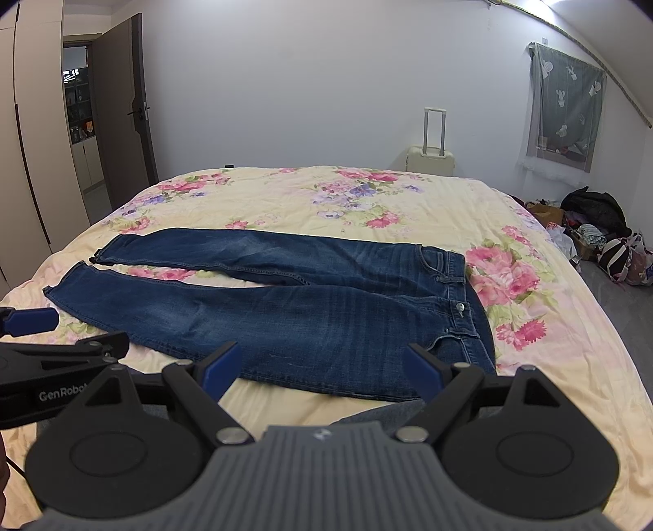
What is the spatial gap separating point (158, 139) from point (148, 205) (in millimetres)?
1934

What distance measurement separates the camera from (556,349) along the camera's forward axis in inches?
17.87

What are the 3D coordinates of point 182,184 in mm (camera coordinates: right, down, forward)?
(-686, -440, 1353)

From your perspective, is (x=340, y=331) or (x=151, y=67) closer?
(x=340, y=331)

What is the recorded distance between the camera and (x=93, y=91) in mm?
2090

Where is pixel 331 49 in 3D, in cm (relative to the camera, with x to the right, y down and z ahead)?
(7.0, -176.0, 193.7)

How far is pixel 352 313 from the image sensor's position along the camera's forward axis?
0.554m

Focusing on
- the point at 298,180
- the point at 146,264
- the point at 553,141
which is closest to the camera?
the point at 146,264

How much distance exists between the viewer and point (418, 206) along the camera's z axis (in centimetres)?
100.9

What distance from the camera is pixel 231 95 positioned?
7.341ft

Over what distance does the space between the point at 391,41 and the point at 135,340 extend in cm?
250.6

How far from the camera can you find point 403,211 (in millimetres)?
970

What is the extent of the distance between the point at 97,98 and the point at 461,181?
11.150 feet

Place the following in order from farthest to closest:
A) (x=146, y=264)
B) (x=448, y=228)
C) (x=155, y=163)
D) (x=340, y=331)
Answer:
(x=155, y=163) > (x=448, y=228) > (x=146, y=264) > (x=340, y=331)

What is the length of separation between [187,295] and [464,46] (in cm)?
258.8

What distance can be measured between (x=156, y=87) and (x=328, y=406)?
3.109 m

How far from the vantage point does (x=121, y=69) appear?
1903 millimetres

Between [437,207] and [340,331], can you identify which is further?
[437,207]

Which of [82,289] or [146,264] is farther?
[146,264]

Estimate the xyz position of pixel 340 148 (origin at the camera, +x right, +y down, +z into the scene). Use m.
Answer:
(0.151, -1.034, 2.382)

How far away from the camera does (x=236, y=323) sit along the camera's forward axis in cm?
56.9

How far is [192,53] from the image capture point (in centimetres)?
203.2

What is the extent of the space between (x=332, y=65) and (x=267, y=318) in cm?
224.8
